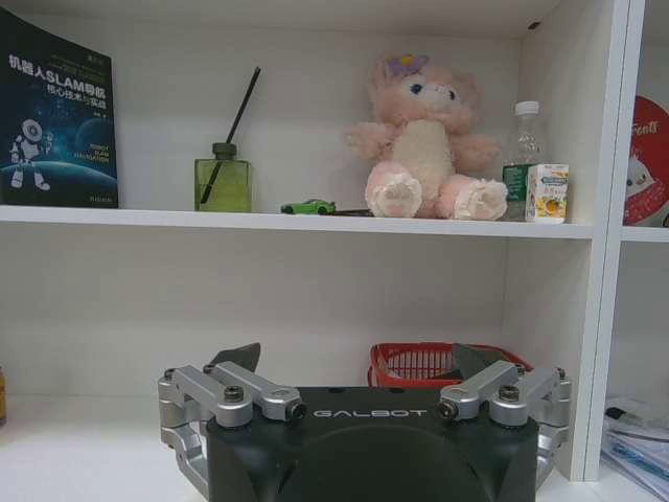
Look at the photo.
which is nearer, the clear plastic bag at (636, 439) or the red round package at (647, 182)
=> clear plastic bag
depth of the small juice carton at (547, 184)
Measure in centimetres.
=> 55.1
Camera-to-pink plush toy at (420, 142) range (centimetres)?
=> 62.1
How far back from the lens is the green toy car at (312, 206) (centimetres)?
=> 54.9
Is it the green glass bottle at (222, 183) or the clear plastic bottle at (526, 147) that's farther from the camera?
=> green glass bottle
